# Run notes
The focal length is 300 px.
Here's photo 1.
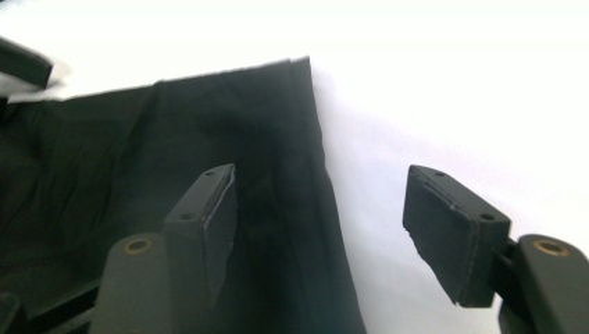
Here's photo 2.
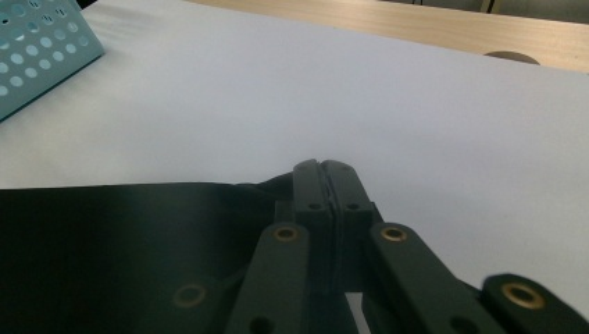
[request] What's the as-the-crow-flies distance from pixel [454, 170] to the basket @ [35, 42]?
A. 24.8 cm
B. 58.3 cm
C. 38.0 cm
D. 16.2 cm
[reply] C. 38.0 cm
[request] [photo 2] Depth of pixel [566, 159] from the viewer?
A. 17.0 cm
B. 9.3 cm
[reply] A. 17.0 cm
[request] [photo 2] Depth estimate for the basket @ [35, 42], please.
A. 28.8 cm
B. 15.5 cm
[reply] A. 28.8 cm
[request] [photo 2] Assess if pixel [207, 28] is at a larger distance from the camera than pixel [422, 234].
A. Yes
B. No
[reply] A. Yes
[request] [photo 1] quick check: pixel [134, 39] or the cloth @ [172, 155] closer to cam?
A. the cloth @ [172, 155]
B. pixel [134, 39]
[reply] A. the cloth @ [172, 155]
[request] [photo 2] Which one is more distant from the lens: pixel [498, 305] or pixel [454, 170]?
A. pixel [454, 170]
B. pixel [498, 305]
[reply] A. pixel [454, 170]
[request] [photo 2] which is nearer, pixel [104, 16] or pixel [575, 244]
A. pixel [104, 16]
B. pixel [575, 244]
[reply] B. pixel [575, 244]
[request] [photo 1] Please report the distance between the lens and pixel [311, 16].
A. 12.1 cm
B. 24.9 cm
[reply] B. 24.9 cm
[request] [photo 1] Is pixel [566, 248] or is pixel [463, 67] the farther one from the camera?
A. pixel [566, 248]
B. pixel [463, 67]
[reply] B. pixel [463, 67]
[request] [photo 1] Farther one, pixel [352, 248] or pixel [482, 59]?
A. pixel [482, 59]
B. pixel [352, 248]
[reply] A. pixel [482, 59]
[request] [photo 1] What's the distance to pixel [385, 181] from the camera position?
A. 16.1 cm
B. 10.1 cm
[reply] A. 16.1 cm
